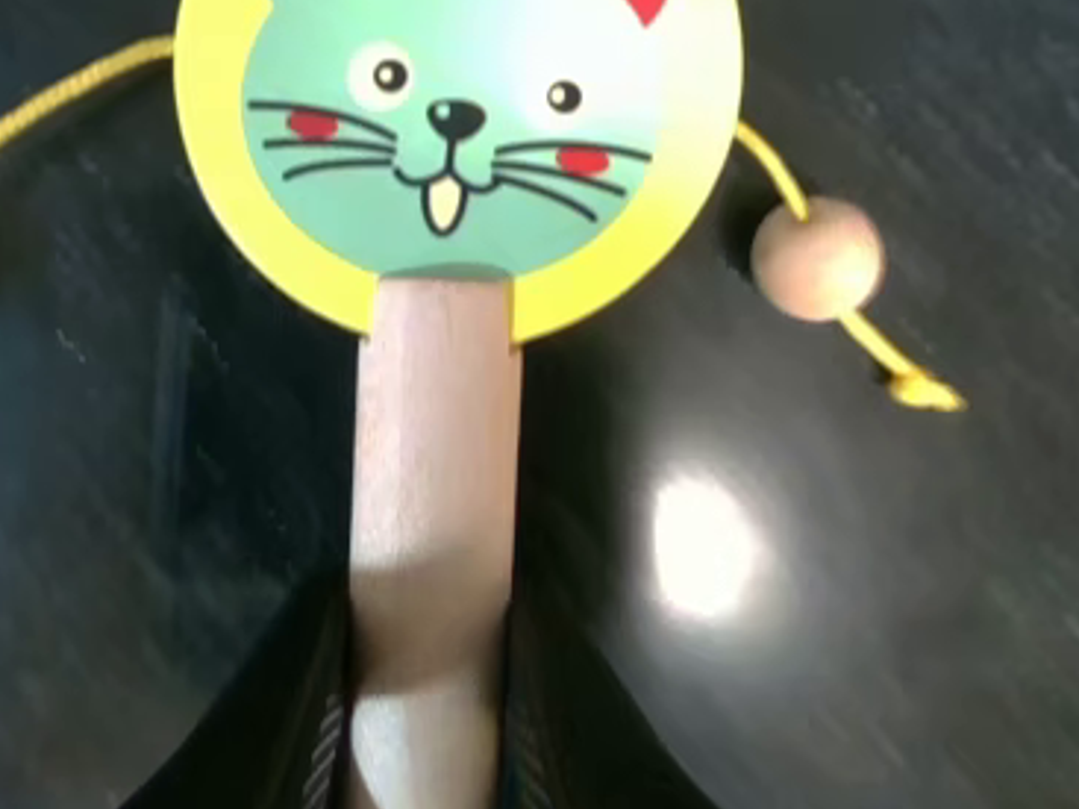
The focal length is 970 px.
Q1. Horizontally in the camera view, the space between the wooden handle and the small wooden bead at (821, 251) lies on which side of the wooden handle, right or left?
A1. Right

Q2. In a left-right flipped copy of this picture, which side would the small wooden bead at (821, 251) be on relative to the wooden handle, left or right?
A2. Left

